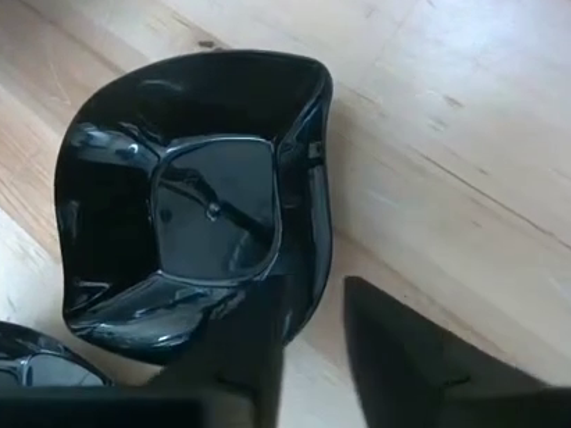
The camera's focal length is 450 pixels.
<question>What's the spatial distance between pixel (563, 216) and the squarish wavy-rimmed plate at (195, 223) (inches)? Round it.</question>
<answer>3</answer>
<question>Estimate the distance from the camera to the squarish wavy-rimmed plate at (195, 223). I need it in inches. Round it.</question>
<answer>4</answer>
<question>Compute the depth of pixel (239, 15) in camera coordinates. I need it in inches. Round it.</question>
<answer>5</answer>
<question>In this image, which is closer: pixel (457, 179) or pixel (132, 9)?</question>
<answer>pixel (457, 179)</answer>
<question>Looking at this photo, what's the depth of pixel (514, 327) (inches)? Round it.</question>
<answer>5</answer>
<question>How far from the camera would you say pixel (563, 216) is (inches)? Round it.</question>
<answer>4</answer>
